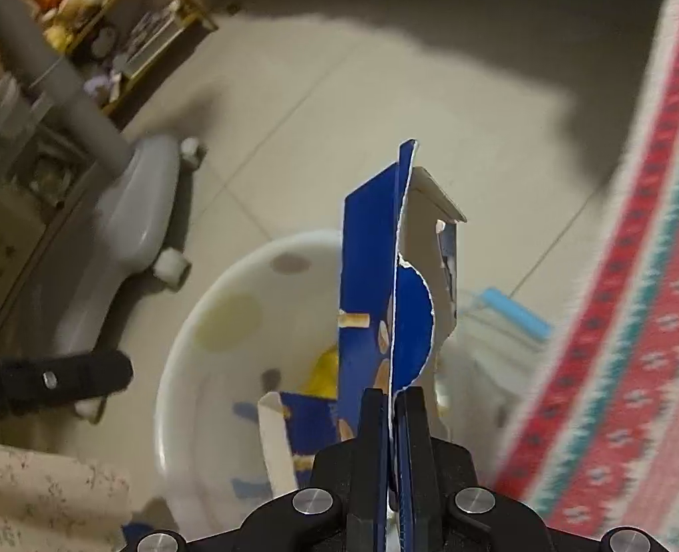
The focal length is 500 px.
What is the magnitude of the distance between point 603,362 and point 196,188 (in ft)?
3.059

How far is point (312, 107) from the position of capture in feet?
2.884

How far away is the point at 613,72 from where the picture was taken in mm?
594

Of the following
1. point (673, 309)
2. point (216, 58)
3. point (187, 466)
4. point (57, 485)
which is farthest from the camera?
point (216, 58)

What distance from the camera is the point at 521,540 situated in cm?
5.5

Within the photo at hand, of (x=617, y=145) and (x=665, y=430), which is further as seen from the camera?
(x=617, y=145)

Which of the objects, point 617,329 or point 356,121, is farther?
point 356,121

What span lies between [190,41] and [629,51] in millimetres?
1280

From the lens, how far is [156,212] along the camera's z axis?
33.77 inches

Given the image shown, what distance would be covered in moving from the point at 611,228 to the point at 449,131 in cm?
57.4

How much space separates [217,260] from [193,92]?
0.630 meters

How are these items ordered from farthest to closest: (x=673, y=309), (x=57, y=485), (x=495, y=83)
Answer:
(x=495, y=83), (x=57, y=485), (x=673, y=309)

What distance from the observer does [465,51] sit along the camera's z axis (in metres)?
0.757

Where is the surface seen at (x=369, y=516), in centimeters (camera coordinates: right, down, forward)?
(0.4, 3.5, 6.6)

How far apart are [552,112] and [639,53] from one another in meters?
0.176

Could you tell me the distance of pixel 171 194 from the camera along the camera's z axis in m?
0.895

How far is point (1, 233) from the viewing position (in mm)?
1306

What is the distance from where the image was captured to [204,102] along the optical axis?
1.147m

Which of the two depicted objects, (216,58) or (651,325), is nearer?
(651,325)

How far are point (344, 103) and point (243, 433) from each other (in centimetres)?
66.4

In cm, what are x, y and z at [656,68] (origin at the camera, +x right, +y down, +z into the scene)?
(14.0, -9.4, 17.7)

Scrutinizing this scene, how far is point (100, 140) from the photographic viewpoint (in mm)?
872

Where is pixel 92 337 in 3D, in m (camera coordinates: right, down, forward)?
(-0.477, 0.118, 0.874)
